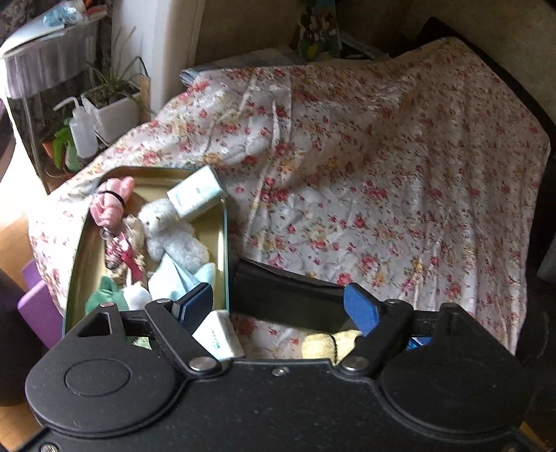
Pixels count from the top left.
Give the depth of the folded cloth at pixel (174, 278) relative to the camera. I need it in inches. I'd estimate 10.5 inches.
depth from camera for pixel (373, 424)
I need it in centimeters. Close to 4.0 centimeters.
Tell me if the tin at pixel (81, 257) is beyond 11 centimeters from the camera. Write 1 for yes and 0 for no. 1
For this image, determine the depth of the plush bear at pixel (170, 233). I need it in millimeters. About 309 millimeters from the camera.
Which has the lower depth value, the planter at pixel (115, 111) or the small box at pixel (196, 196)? Going with the small box.
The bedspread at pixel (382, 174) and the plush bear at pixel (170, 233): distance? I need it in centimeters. I'd say 43.2 centimeters.
